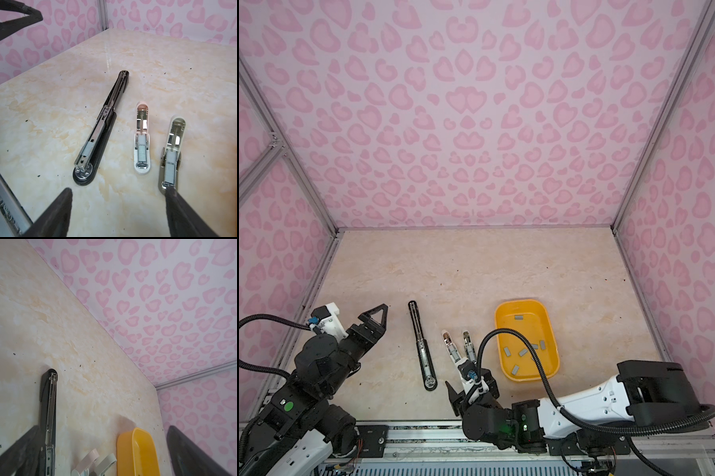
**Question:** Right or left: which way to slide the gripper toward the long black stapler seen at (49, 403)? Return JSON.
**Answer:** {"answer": "left"}

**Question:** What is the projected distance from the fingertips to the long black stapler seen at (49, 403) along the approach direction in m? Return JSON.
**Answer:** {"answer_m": 0.14}

